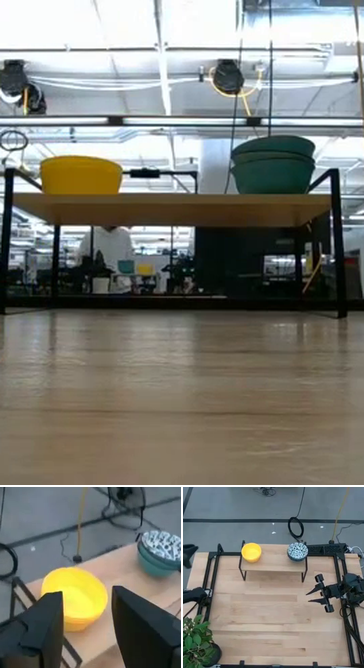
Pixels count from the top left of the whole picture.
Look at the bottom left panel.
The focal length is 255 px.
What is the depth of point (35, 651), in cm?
5.7
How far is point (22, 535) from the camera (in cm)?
216.5
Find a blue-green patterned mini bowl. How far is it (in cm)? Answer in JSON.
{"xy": [163, 552], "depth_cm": 57.4}
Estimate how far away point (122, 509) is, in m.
2.913
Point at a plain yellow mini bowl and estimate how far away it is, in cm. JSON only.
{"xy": [75, 598], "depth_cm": 48.5}
